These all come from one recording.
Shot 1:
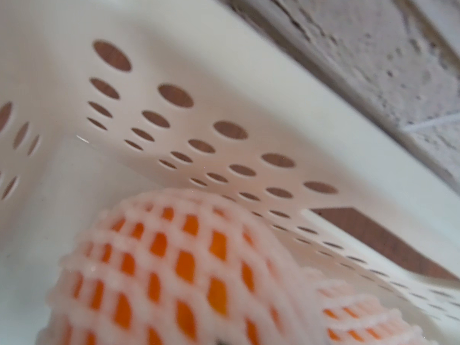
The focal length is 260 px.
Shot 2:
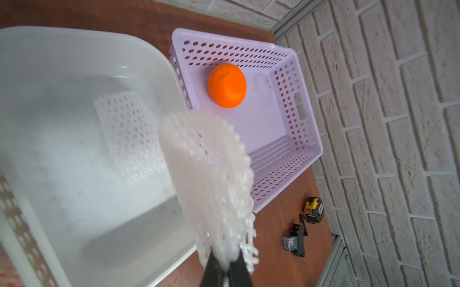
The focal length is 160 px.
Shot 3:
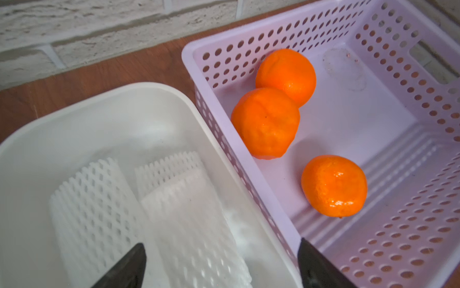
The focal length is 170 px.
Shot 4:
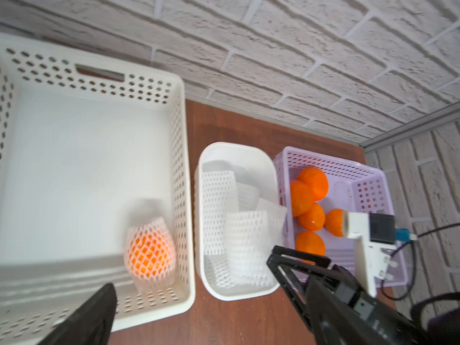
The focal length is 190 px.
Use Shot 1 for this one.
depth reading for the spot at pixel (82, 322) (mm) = 61
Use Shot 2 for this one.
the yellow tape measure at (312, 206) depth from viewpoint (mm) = 468
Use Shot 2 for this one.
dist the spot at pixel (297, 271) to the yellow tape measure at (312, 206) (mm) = 163
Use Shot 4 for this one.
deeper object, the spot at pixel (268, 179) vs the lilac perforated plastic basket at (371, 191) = lilac perforated plastic basket at (371, 191)
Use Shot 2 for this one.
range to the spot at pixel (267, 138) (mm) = 421
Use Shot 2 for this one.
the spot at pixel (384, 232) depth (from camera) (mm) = 496
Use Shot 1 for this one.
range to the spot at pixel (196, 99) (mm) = 61
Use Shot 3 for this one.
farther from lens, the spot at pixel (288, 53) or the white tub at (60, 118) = spot at pixel (288, 53)
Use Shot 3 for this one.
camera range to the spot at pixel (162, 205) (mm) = 157
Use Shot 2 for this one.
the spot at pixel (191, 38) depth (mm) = 226
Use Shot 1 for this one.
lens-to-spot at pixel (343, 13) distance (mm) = 117
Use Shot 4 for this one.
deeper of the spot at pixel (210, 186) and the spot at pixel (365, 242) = spot at pixel (210, 186)
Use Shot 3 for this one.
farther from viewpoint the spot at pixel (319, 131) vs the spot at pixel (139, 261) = spot at pixel (319, 131)
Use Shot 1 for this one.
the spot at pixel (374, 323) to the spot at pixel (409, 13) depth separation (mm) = 22
